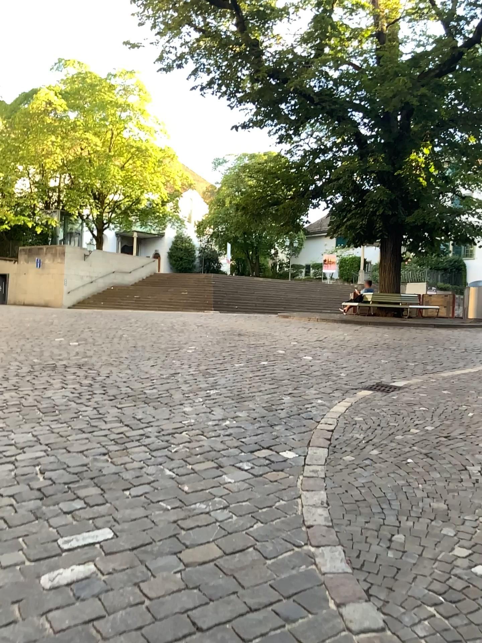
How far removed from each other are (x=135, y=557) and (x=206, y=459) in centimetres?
139

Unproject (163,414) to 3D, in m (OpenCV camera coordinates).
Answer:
(-0.71, 0.92, 4.91)

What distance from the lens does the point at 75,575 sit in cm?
234

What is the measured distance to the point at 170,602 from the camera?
2213 millimetres

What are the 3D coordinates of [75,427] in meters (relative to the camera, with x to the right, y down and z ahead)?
(-1.36, 0.93, 4.40)

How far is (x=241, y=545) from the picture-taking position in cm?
271

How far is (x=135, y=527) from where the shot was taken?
281 cm

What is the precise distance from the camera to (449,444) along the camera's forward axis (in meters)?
4.17

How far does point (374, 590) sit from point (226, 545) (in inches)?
29.2

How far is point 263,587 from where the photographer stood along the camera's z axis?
2.36 metres

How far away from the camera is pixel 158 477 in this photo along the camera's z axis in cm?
349

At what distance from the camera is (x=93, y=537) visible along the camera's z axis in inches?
105

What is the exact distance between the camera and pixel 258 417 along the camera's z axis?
16.3 feet

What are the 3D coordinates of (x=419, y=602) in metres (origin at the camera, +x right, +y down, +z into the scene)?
(0.77, 1.24, 2.29)
